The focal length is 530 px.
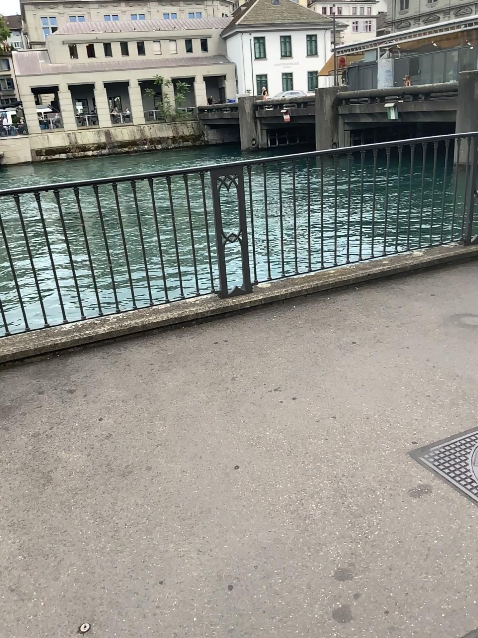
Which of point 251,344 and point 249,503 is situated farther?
point 251,344

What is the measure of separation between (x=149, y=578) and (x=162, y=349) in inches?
76.1

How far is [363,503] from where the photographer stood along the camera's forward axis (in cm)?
211

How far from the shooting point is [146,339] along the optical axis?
3.83m

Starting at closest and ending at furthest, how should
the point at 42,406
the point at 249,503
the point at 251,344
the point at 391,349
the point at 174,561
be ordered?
the point at 174,561, the point at 249,503, the point at 42,406, the point at 391,349, the point at 251,344

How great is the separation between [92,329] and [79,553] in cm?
205

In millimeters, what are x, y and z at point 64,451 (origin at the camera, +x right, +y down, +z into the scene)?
(-854, 686, 2617)

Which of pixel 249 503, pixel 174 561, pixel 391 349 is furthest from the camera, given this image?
pixel 391 349

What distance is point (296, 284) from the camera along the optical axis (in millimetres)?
4539

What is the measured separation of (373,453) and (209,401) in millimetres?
966

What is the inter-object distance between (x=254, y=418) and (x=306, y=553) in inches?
36.7

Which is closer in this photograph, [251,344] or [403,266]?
[251,344]

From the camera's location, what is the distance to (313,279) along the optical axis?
4.59 meters

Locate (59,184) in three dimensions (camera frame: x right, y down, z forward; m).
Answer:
(-1.18, -0.84, 3.51)

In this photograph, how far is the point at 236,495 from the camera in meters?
2.21

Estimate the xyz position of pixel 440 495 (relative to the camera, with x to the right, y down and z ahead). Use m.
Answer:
(0.80, 0.73, 2.10)

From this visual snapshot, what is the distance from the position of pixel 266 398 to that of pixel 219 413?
0.94ft

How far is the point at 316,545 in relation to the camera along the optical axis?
192cm

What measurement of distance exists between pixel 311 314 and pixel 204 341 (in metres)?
0.88

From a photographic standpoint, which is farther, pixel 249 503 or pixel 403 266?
pixel 403 266

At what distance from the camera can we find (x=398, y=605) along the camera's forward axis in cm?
167

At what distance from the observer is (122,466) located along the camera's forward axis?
247cm

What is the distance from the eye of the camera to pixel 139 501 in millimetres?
2236
